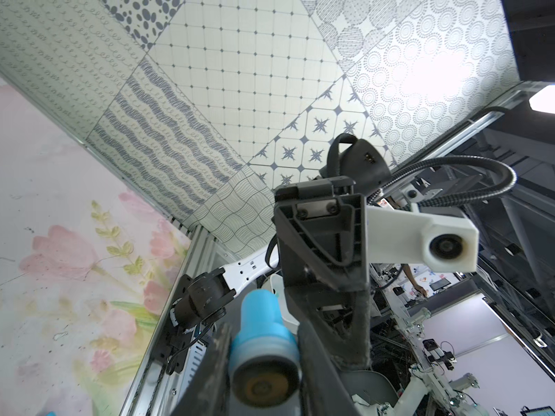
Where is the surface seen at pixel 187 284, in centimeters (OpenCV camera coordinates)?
(-22.8, 18.1, 58.0)

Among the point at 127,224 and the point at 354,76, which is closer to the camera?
the point at 127,224

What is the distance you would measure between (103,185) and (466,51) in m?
0.936

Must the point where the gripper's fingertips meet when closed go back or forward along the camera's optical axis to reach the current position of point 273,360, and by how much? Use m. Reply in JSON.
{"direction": "back", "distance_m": 0.024}

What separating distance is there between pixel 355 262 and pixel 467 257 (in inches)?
3.63

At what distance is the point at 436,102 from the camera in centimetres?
64.1

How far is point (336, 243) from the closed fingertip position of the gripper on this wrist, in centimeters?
8.9

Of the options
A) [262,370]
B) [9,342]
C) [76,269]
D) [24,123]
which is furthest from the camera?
[24,123]

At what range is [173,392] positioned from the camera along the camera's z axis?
42.0 cm

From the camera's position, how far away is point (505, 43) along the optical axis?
0.584 meters

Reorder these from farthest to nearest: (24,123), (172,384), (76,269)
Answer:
(24,123)
(172,384)
(76,269)

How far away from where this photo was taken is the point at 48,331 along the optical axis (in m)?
0.328

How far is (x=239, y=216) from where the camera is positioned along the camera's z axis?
77.7 cm

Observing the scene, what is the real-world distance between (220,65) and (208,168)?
0.857ft

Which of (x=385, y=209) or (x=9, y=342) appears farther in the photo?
(x=9, y=342)

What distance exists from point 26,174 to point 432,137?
967 mm

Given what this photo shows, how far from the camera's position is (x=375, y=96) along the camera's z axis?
0.622 m

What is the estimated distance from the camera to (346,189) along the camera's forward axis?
0.190 metres

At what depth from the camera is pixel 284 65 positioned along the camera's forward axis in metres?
0.571

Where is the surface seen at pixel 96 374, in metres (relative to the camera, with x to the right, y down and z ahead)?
(-0.280, 0.241, 0.350)

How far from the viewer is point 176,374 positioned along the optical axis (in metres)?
0.447

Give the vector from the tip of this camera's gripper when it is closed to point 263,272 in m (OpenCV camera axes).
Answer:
(-0.028, 0.084, 0.421)

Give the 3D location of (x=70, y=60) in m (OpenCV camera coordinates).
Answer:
(-0.518, -0.346, 0.546)

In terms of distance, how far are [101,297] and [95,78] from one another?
511 mm

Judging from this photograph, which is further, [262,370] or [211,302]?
[211,302]

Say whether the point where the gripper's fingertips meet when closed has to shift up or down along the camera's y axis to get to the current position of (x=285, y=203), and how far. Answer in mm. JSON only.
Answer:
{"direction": "up", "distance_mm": 51}

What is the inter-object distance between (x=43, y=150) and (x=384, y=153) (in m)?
0.848
